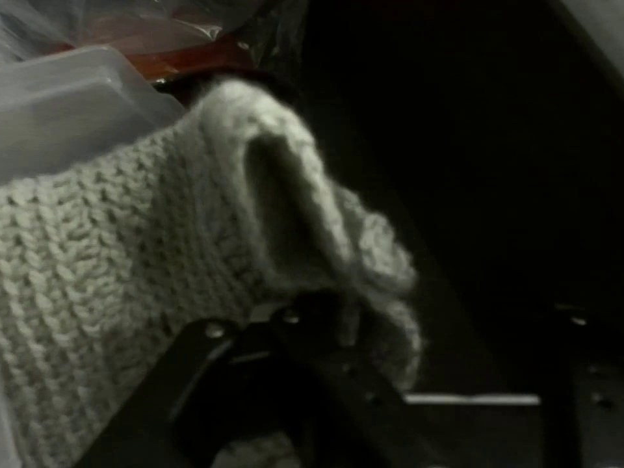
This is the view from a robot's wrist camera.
If I'm looking through this camera, how far away is the surface at <403, 335>?
Answer:
approx. 13cm
Work out how far the surface at <170, 416> is from the camera's viewpoint.
Answer:
approx. 9cm
The surface at <162, 285> and the surface at <269, 24>: distance?
Answer:
approx. 21cm
